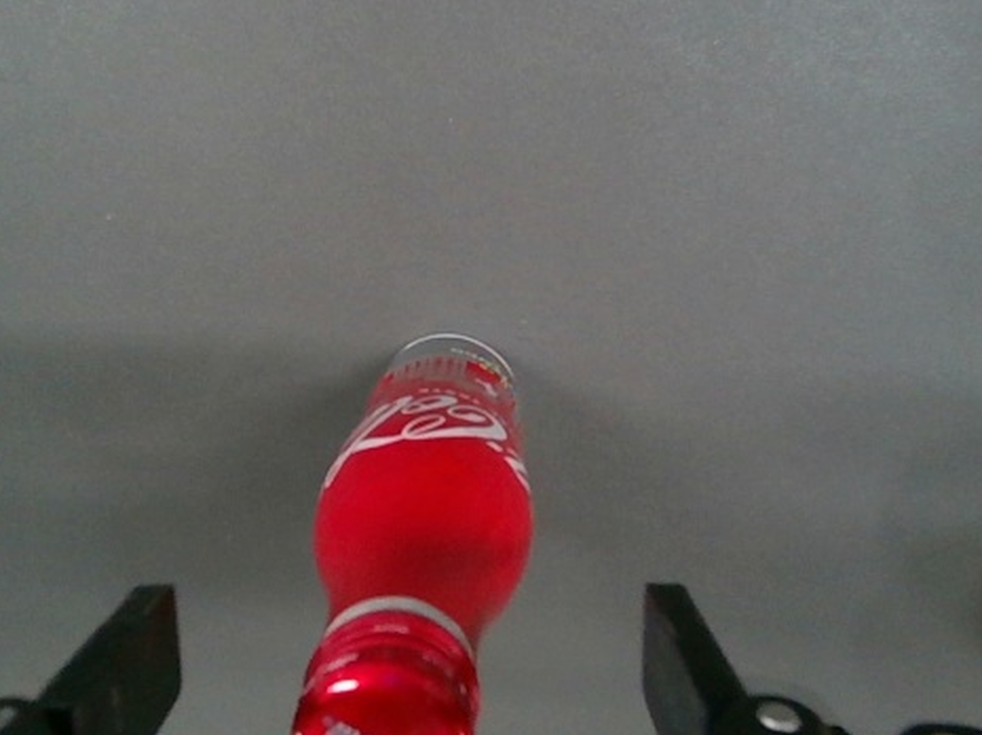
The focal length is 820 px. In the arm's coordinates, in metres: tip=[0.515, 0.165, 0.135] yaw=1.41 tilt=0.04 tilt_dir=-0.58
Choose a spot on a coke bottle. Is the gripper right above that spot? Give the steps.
Coke bottle: at (414, 630)
Where the gripper would land: (402, 601)
Offset right in the image ≈ 0.004 m
Offset up in the image ≈ 0.009 m (as if seen from straight overhead; perspective puts the point's pixel below the landing spot)
Image right, in the arm's axes = (cos(yaw), sin(yaw)) = (cos(1.41), sin(1.41)) = (0.160, 0.987)
Image up, in the arm's axes = (-sin(yaw), cos(yaw)) = (-0.987, 0.160)
Move = offset right · image right + offset up · image up = 0.004 · (0.160, 0.987) + 0.009 · (-0.987, 0.160) = (-0.008, 0.005) m
New position = tip + move = (0.515, 0.165) + (-0.008, 0.005) = (0.507, 0.170) m
Length of the move = √((-0.008)² + 0.005²) = 0.009 m
Lined up (within 0.02 m)? 0.009 < 0.02, so yes
